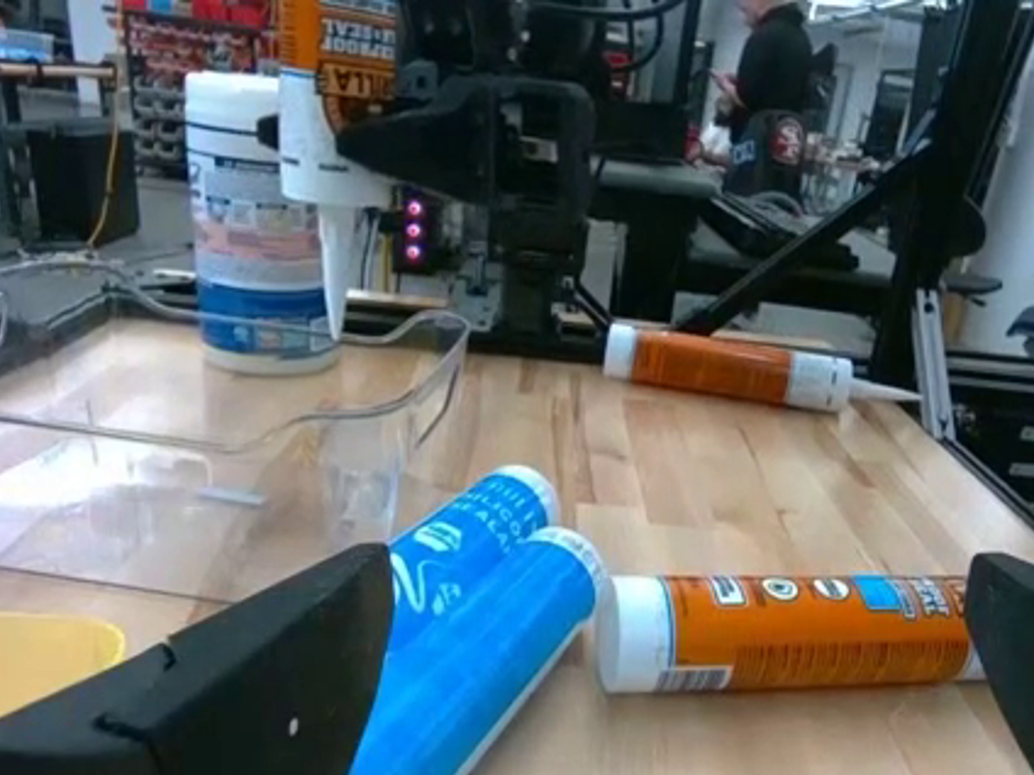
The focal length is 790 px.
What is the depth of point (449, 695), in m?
0.266
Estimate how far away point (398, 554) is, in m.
0.324
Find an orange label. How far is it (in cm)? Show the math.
Pixel: (771, 632)
Edges: (815, 579), (817, 686)
Span in the image = sqrt((817 - 815)^2 + (686 - 579)^2) = 107 px
Real span: about 4.5 cm
Depth = focal length * real span / span in the image = 790 * 4.5 / 107 = 33.2 cm
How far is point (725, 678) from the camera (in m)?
0.320
